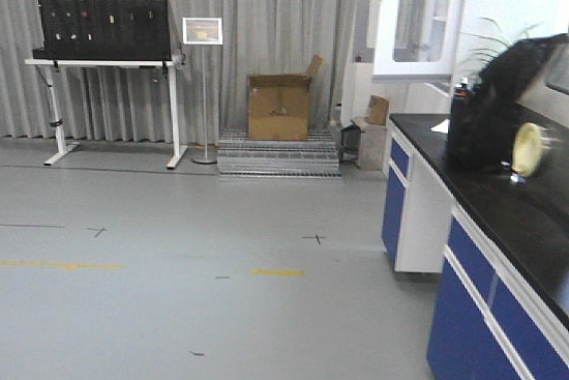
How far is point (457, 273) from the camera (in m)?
1.590
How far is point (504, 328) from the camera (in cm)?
123.3
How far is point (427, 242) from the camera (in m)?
2.470
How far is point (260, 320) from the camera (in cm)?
228.8
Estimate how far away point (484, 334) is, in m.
1.355
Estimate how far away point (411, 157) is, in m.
2.221
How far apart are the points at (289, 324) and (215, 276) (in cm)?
44.2
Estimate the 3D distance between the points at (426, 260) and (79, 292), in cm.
173.4
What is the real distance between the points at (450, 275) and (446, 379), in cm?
33.2
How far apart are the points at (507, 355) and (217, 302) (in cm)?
138.7
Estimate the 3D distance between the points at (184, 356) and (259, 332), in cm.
35.3
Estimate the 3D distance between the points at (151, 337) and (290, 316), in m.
0.627
